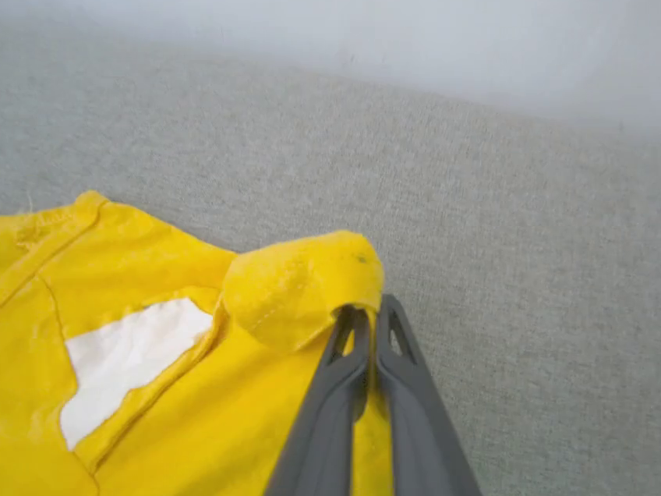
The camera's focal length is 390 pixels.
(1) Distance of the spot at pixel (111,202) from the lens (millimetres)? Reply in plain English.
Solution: The spot at pixel (111,202) has a depth from the camera of 222 millimetres.
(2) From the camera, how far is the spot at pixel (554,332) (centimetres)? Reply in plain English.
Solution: The spot at pixel (554,332) is at a depth of 17.1 centimetres.
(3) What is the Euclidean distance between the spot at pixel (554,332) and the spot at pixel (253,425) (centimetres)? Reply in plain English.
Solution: Measured in 3D, the distance from the spot at pixel (554,332) to the spot at pixel (253,425) is 13.9 centimetres.
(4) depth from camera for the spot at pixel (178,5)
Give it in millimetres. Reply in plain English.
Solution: Along the camera's viewing axis, the spot at pixel (178,5) is 419 millimetres out.
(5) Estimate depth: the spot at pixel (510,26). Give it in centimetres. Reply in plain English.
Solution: The estimated depth of the spot at pixel (510,26) from the camera is 31.2 centimetres.
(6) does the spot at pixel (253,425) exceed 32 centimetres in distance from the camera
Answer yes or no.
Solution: No
